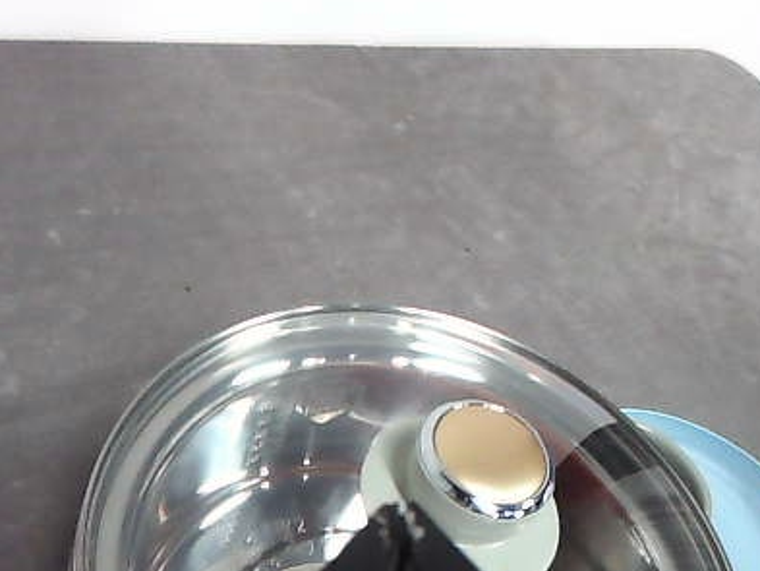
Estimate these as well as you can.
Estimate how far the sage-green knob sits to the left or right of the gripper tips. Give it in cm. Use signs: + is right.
2.7

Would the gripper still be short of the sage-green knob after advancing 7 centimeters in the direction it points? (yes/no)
yes

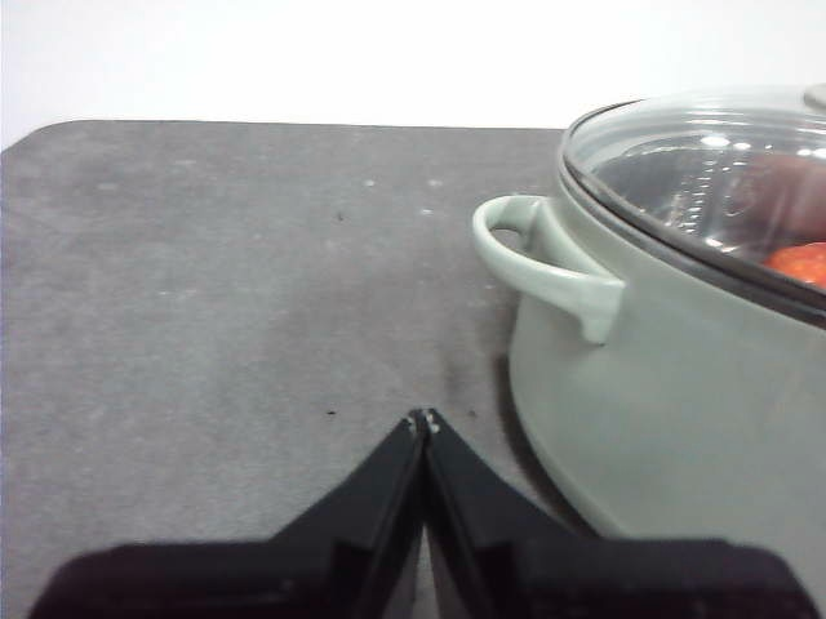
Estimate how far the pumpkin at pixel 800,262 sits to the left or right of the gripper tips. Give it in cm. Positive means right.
15.6

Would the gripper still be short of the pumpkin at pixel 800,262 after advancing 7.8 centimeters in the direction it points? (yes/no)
yes

